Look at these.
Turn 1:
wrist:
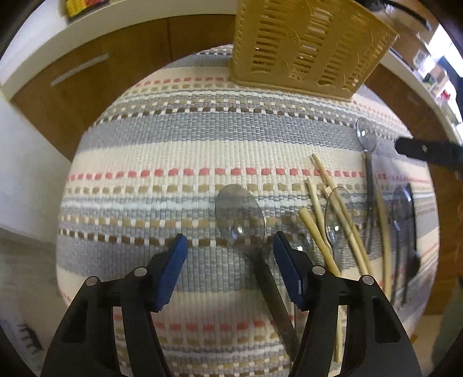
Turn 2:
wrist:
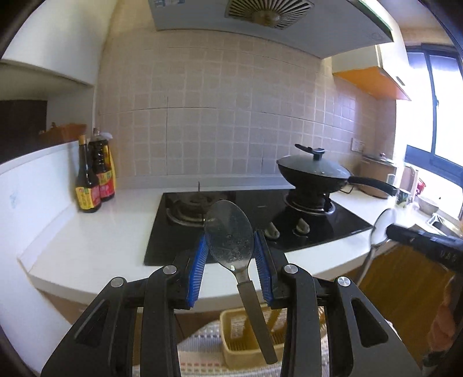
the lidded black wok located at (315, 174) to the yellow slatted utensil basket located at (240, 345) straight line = 19 inches
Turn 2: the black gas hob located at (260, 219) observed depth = 21 inches
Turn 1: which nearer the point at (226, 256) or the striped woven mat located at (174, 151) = the point at (226, 256)
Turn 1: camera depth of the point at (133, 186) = 6 inches
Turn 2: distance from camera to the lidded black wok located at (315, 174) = 20 inches
